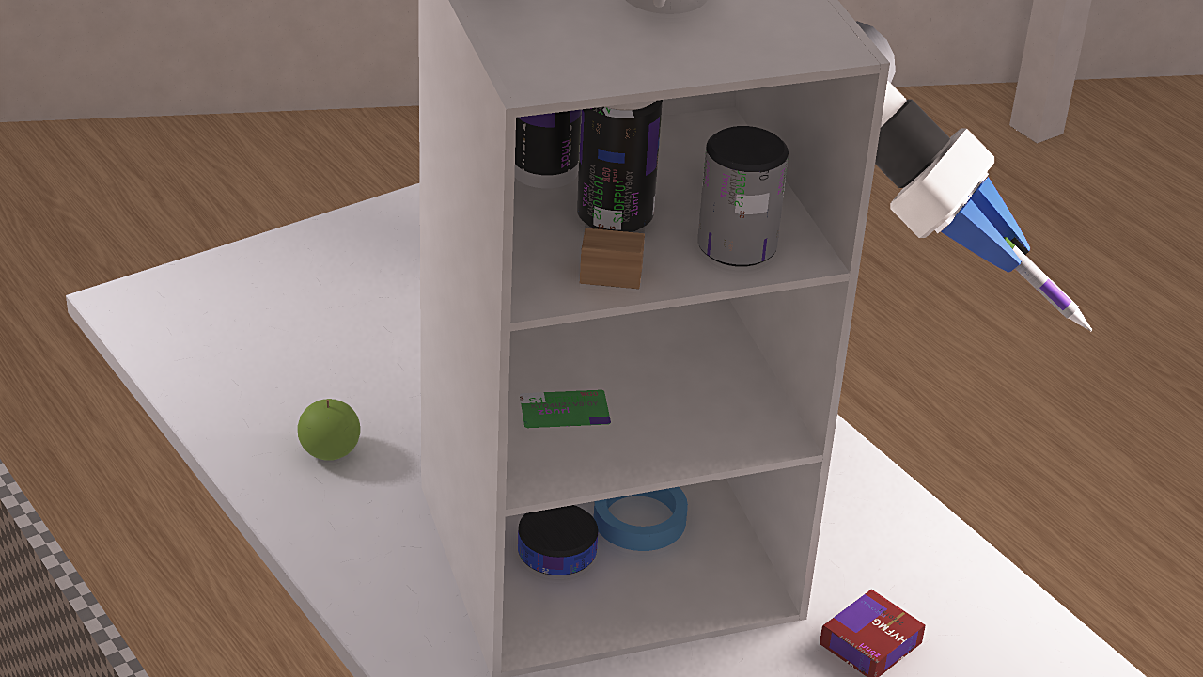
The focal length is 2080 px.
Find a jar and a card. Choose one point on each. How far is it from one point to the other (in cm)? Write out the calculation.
Jar: pixel (618, 165), depth ~ 189.0 cm
Card: pixel (565, 408), depth ~ 207.9 cm
Difference across the image ~ 23.2 cm
Depth difference = 207.9 - 189.0 = 18.9 cm
Straight-line distance = sqrt(difference across the image**2 + depth difference**2) = sqrt(23.2**2 + 18.9**2) = 29.9 cm
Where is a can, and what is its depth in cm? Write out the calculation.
Location: (742, 196)
Edges: (734, 266), (749, 126)
Apparent span = sqrt((749 - 734)**2 + (266 - 126)**2) = 141 px
Actual span ~ 12.7 cm
Distance = focal length * actual span / apparent span = 2080 * 12.7 / 141 = 187.3 cm
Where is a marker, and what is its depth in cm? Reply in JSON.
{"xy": [1048, 288], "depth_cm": 220.4}
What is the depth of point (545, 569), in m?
2.19
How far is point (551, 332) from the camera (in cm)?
217.9
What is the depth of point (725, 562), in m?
2.23
